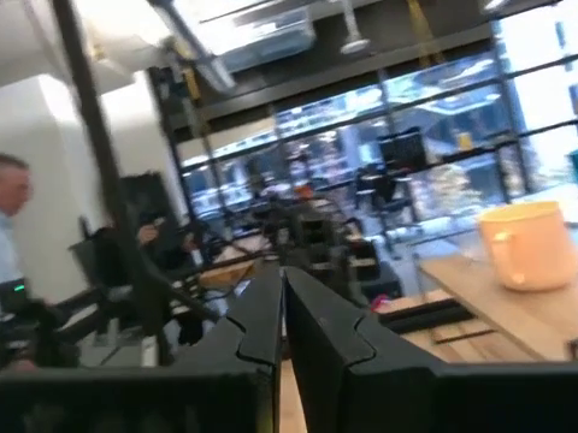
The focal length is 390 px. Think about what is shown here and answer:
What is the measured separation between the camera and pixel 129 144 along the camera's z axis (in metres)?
3.773

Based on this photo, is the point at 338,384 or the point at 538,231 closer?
the point at 338,384

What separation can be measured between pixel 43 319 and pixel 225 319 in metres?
0.884

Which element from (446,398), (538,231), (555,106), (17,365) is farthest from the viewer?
(555,106)

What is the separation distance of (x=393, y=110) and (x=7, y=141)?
3.934m

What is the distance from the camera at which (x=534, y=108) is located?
422.1 centimetres

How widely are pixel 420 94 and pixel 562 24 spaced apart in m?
1.470

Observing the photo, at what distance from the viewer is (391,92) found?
4.324 m

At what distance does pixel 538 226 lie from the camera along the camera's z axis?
0.442 metres

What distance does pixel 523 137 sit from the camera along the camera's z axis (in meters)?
4.241

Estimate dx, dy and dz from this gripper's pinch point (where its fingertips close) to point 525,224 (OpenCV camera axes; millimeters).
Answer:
(252, -10, 333)

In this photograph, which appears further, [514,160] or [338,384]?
[514,160]

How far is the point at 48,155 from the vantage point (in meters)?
3.517

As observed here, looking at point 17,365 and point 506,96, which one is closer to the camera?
point 17,365

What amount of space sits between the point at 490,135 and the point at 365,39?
166.2 centimetres

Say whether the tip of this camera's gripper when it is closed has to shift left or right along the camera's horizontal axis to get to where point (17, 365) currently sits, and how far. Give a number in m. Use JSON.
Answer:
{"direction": "left", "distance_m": 0.519}

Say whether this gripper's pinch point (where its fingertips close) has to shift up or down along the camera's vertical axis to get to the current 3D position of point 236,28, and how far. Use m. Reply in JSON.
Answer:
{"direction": "up", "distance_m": 1.801}

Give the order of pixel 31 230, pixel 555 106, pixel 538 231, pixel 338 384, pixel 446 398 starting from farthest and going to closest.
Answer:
1. pixel 555 106
2. pixel 31 230
3. pixel 538 231
4. pixel 338 384
5. pixel 446 398

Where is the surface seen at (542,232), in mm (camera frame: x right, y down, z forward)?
(270, 17, 443)

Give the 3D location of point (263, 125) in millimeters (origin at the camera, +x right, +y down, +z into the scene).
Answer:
(-303, -1027, 4433)

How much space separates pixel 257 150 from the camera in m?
4.428

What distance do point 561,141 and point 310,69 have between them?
267.5cm

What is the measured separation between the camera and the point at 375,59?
4.303 meters

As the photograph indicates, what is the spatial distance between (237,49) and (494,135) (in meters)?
2.798

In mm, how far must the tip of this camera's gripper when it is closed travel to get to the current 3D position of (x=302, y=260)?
533

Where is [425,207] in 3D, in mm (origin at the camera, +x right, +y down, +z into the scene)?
(1439, -96, 4316)

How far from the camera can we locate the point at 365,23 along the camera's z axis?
168.19 inches
